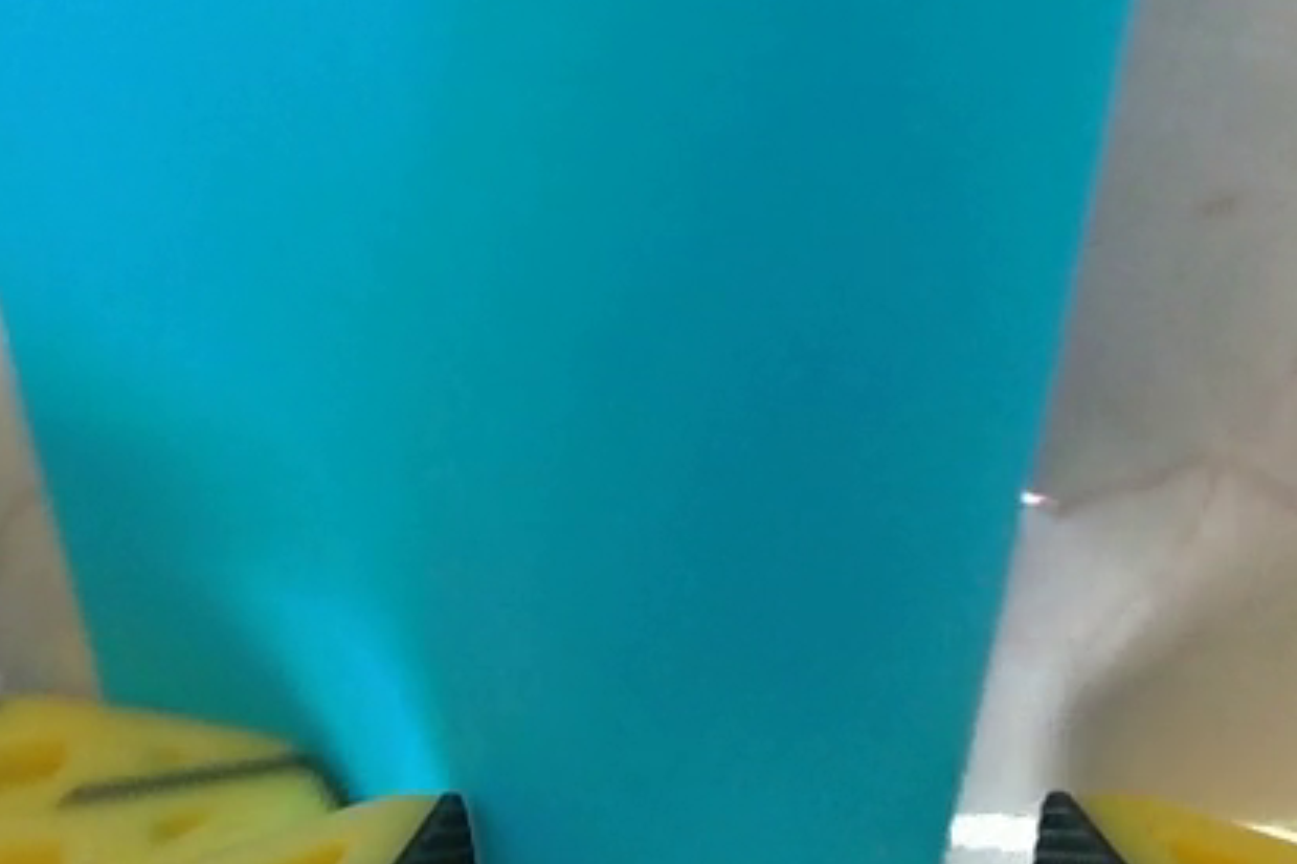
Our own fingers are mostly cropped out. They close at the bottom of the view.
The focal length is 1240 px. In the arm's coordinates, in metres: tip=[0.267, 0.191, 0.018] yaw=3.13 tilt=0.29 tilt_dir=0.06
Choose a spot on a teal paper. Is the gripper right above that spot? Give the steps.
Teal paper: at (522, 111)
Spot straight below the gripper: (761, 840)
Gap right in the image ≈ -0.016 m
Gap up in the image ≈ 0.054 m
Image right, in the arm's axes = (cos(yaw), sin(yaw)) = (cos(3.13), sin(3.13)) = (-1.000, 0.012)
Image up, in the arm's axes = (-sin(yaw), cos(yaw)) = (-0.012, -1.000)
Move = gap right × image right + gap up × image up = -0.016 × (-1.000, 0.012) + 0.054 × (-0.012, -1.000) = (0.015, -0.054) m
Target = tip + move = (0.267, 0.191) + (0.015, -0.054) = (0.282, 0.137) m
Distance to move = √(0.015² + (-0.054)²) = 0.056 m
Lined up (within 0.02 m)? 0.056 ≥ 0.02, so no
